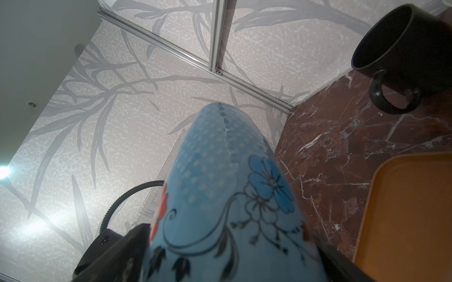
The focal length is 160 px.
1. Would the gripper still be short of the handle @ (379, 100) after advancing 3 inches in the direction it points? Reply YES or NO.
YES
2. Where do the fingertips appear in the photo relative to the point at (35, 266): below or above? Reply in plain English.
In the photo, the fingertips are above the point at (35, 266).
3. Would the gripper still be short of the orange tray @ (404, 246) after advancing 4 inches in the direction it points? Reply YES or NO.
NO
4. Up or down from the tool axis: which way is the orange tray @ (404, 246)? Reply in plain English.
In the gripper frame, the vertical direction toward the orange tray @ (404, 246) is down.
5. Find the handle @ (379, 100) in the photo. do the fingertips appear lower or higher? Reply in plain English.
In the photo, the fingertips appear lower than the handle @ (379, 100).
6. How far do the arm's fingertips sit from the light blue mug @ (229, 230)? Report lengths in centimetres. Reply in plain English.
The Euclidean distance from the gripper fingertips to the light blue mug @ (229, 230) is 4.7 centimetres.
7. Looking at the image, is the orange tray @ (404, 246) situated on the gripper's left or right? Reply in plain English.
In this image, the orange tray @ (404, 246) sits on the gripper's right.
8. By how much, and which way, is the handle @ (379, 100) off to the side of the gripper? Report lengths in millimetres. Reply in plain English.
Compared with the fingertips, the handle @ (379, 100) sits off to the side by 222 millimetres right.
